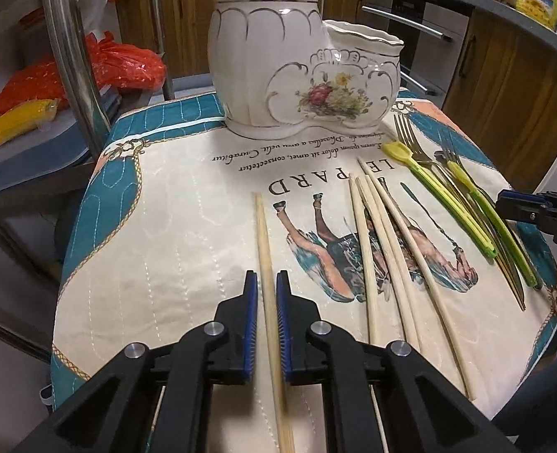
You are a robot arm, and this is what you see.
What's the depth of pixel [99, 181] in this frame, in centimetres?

16.7

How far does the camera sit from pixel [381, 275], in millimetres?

137

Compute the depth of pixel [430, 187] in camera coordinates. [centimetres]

18.7

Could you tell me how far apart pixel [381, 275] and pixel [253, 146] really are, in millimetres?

139

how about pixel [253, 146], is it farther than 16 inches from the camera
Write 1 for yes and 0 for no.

0

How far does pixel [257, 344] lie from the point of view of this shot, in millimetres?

111

